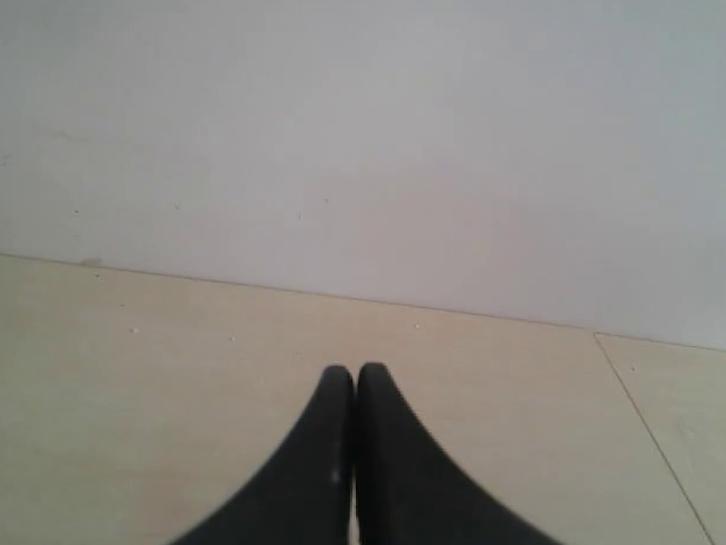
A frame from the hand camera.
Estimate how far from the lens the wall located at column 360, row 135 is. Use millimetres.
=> 544
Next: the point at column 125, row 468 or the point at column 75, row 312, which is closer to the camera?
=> point at column 125, row 468
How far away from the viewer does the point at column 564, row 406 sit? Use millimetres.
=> 609
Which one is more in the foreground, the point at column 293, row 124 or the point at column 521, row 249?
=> point at column 293, row 124
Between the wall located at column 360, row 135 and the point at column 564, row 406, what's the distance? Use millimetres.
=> 348
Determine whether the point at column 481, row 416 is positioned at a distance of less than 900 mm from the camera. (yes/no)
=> Yes
